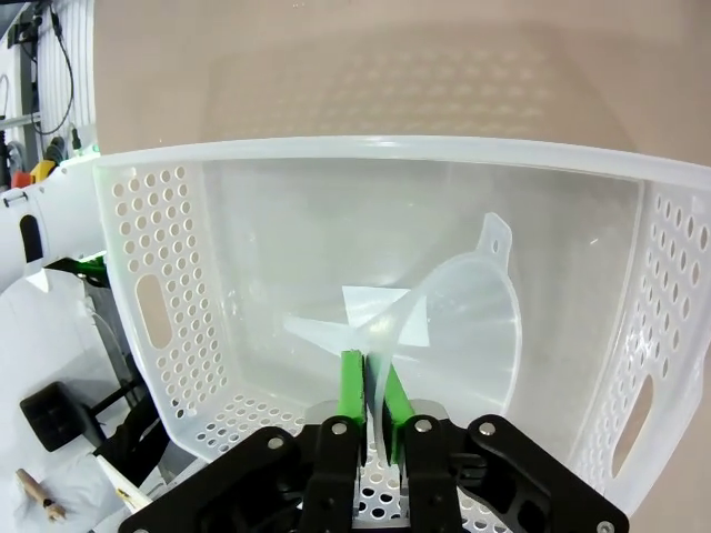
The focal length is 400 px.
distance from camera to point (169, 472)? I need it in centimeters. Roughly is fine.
297 cm
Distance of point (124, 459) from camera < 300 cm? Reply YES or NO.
YES
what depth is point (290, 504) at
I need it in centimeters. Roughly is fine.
10 cm
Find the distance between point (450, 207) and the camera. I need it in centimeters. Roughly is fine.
19 cm
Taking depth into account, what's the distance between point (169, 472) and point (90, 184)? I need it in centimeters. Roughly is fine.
342 cm
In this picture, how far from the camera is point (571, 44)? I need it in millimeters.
139 mm
